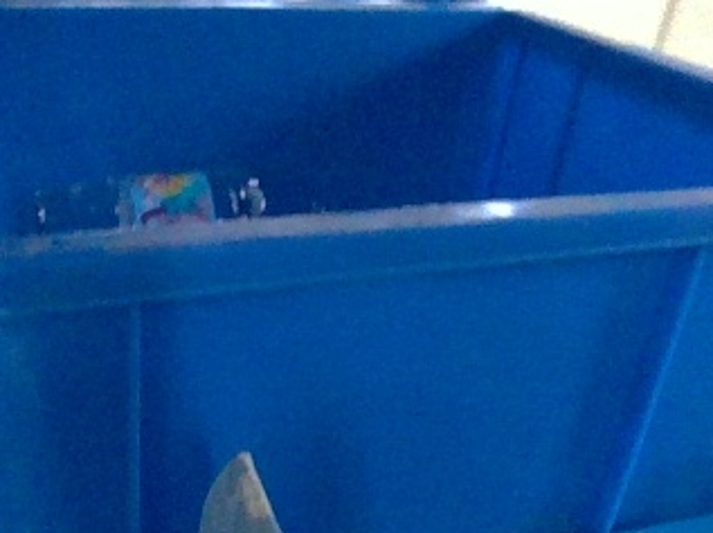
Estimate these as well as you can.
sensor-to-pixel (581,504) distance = 367 mm
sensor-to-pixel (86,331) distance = 237 mm
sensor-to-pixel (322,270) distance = 255 mm
